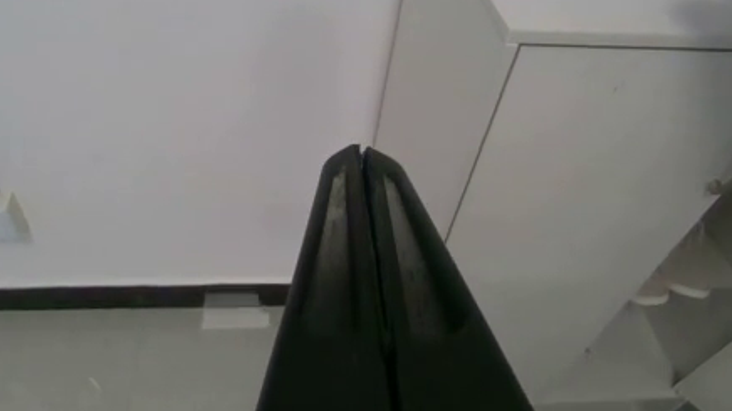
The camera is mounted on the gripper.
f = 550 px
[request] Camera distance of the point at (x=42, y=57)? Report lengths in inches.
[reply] 26.3 inches
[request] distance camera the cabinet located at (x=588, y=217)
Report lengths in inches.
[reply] 21.8 inches
